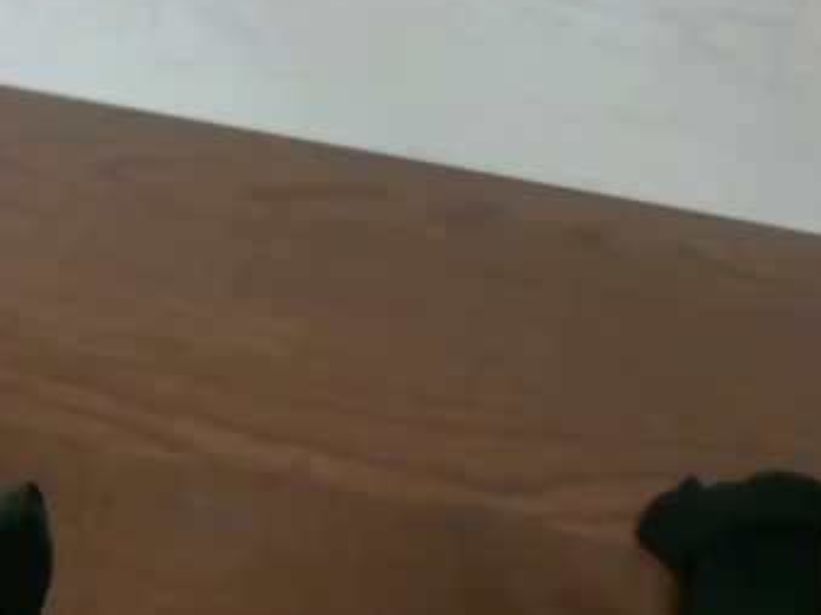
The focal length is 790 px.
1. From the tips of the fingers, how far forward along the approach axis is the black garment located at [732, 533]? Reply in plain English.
To be level with the black garment located at [732, 533], the gripper must still advance 15.4 cm.
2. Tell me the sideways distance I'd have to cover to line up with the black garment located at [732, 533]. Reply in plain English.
To line the gripper up with the black garment located at [732, 533], it needs to move 10.9 cm right.
